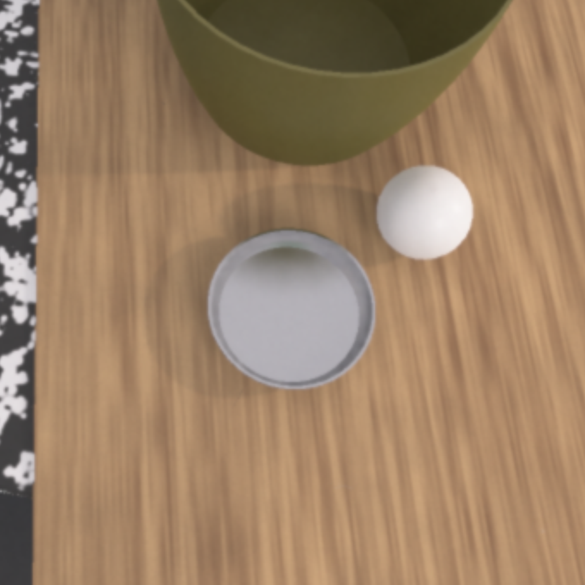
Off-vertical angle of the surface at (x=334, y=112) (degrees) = 5
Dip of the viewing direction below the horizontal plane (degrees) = 70
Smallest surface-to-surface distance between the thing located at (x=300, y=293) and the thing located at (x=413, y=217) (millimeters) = 16
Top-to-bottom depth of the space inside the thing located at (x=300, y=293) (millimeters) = 10
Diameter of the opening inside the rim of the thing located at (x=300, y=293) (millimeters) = 67
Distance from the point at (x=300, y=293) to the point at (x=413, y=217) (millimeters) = 58
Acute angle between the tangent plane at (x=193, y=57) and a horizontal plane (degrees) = 83
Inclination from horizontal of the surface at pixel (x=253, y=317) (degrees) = 0
